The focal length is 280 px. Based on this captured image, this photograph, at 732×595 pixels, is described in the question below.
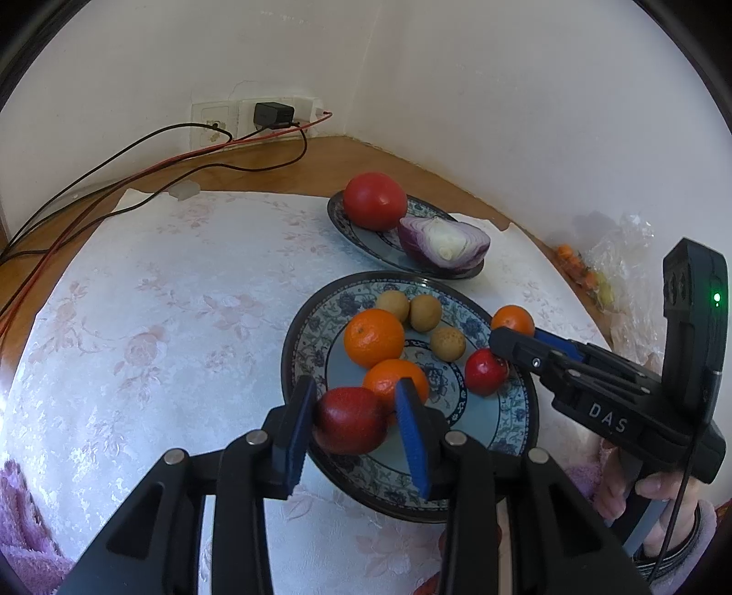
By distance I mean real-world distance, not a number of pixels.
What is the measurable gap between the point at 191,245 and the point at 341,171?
29.1 centimetres

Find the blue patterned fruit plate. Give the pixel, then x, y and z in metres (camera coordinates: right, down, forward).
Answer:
[316, 320], at (-0.023, 0.004, 0.172)

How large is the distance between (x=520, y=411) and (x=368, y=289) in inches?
5.62

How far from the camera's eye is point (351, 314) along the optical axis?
192 millimetres

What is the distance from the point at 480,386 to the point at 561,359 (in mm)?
61

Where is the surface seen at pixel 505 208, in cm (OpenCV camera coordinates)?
(32.4, -22.4, 50.4)

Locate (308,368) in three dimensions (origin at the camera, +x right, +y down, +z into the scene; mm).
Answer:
(-25, 30, 152)

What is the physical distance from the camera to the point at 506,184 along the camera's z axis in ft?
1.559

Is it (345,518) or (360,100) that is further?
(360,100)

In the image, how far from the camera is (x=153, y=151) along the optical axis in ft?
0.937

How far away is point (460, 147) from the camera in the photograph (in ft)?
1.601

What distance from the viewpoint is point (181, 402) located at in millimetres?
126

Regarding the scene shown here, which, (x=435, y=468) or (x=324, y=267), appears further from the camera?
(x=324, y=267)

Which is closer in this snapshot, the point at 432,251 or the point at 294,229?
the point at 432,251

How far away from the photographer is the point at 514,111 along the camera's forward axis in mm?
375

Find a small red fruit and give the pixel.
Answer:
[484, 371]

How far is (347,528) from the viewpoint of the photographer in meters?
0.106

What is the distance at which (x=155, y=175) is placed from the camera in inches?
11.17

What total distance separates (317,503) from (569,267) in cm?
55.6

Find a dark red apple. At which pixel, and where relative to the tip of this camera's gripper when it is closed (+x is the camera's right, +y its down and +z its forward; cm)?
(349, 419), offset (-0.1, 0.5, -2.8)
